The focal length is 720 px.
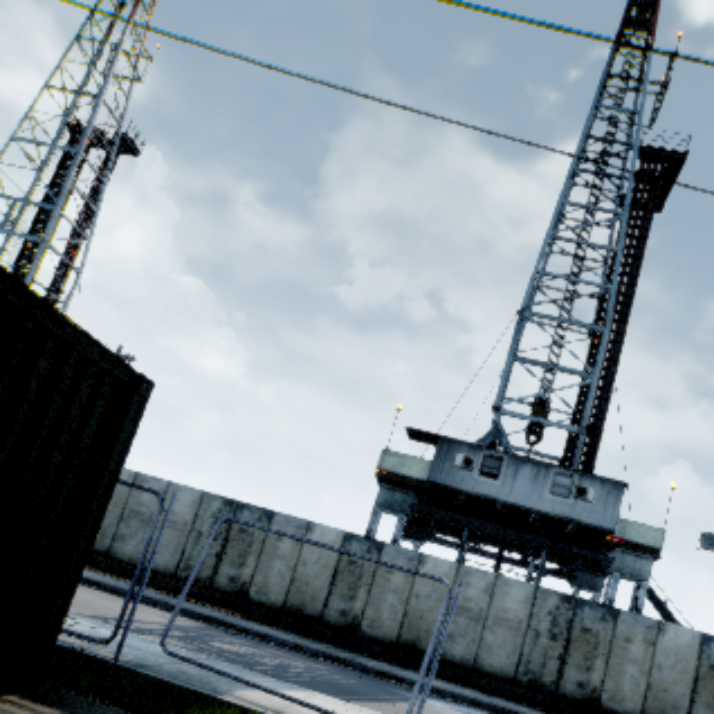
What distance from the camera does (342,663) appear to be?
58.6ft

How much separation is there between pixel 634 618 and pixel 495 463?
7656mm

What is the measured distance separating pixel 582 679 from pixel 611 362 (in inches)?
707

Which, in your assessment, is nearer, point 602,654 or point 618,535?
point 602,654

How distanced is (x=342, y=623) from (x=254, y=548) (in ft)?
12.0

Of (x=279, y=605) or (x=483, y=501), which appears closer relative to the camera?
(x=279, y=605)

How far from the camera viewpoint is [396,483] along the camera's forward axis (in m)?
26.7

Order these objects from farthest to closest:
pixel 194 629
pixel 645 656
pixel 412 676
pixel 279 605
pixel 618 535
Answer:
pixel 618 535 → pixel 279 605 → pixel 645 656 → pixel 412 676 → pixel 194 629

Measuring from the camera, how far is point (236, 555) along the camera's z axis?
22.3m

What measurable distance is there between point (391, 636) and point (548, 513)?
7.67 metres

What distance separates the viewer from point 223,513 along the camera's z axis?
22.9 m

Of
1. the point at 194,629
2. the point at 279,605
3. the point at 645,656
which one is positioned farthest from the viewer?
the point at 279,605

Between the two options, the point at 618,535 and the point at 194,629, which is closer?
the point at 194,629

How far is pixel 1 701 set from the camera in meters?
5.63

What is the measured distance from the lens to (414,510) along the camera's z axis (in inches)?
1069

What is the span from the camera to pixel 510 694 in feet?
64.2

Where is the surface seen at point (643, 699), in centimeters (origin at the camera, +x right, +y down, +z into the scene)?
(826, 1003, 1906)

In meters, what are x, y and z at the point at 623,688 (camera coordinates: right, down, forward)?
(7.72, 9.77, 19.25)

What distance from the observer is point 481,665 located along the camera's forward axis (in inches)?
789

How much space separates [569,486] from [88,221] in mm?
36152

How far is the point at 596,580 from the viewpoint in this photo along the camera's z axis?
110 feet

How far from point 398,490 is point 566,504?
21.0 feet

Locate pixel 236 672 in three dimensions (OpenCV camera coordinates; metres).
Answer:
(-1.81, 4.94, 10.50)
